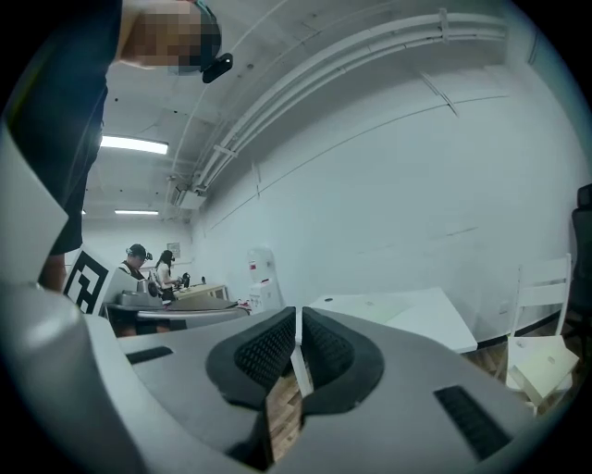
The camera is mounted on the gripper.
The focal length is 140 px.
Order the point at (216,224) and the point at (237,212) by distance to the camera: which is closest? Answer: the point at (237,212)
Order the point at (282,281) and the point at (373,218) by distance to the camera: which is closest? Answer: the point at (373,218)
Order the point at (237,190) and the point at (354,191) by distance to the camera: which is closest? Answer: the point at (354,191)
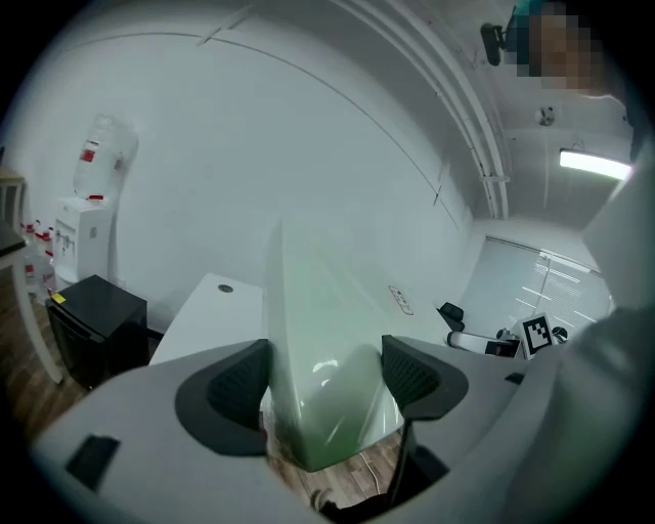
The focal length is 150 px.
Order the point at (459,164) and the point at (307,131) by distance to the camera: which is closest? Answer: the point at (307,131)
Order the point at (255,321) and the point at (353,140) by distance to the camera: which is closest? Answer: the point at (255,321)
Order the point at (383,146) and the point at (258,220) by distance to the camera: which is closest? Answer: the point at (258,220)
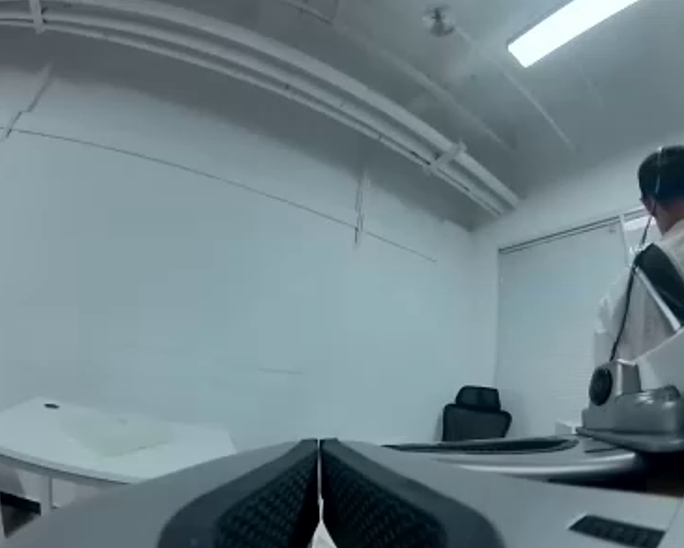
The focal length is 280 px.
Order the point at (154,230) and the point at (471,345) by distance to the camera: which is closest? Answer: the point at (154,230)
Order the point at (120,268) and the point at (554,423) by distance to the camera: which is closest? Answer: the point at (120,268)
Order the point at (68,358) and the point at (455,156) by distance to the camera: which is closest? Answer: the point at (68,358)
